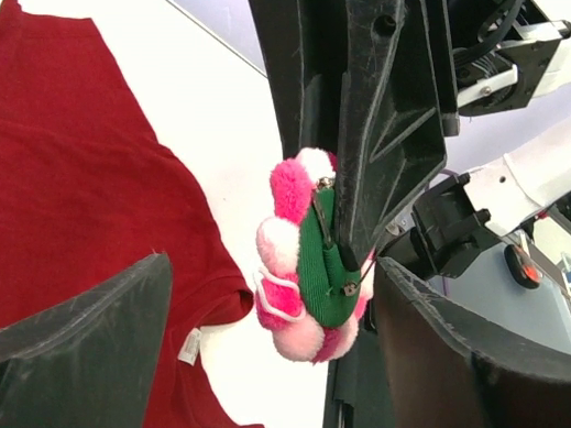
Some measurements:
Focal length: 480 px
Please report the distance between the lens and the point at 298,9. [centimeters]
I'd say 17.4 cm.
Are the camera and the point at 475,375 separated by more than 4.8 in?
no
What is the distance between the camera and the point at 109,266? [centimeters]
Its depth is about 35.5 cm.
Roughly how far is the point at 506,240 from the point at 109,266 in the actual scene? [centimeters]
They're about 79.4 cm apart.
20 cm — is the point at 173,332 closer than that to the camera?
no
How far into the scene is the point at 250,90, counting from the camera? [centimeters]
Approximately 63.7 cm.
